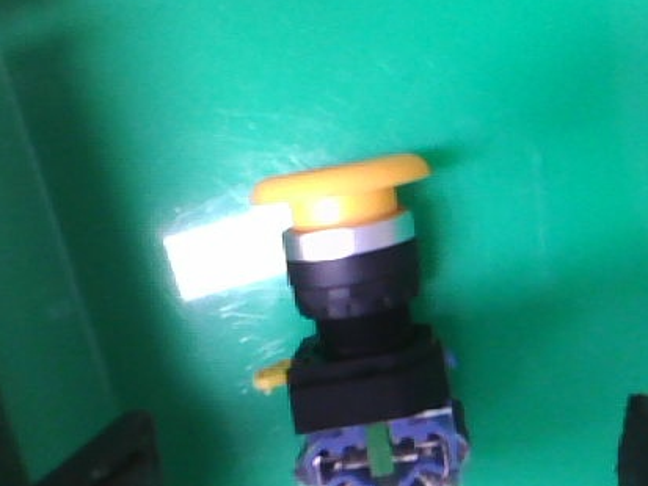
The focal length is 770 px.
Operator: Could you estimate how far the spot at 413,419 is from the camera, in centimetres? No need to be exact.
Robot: Looks like 16 centimetres.
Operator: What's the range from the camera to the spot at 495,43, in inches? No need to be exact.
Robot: It's roughly 7 inches from the lens.
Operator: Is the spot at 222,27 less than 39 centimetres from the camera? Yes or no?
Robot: yes
